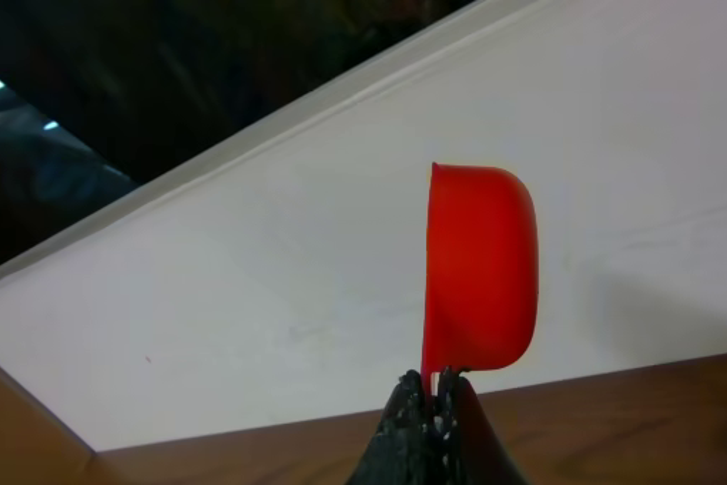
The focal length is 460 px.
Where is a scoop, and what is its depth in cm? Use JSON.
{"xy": [481, 227], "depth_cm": 10.2}
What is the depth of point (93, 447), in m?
0.870
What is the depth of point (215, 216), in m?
0.515
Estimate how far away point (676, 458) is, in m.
0.383
